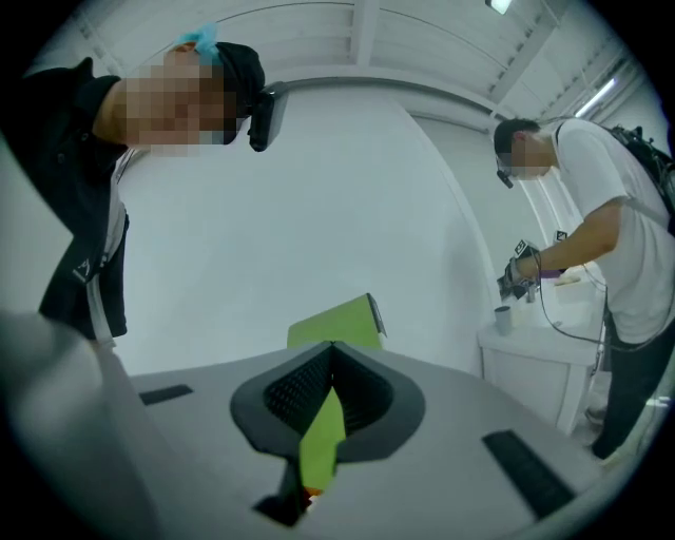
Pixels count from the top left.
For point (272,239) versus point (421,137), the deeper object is point (421,137).
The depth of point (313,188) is 26.3 in.
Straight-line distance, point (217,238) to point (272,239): 10.4 in.
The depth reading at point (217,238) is 23.7 in.
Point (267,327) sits 21.2 in from the camera.
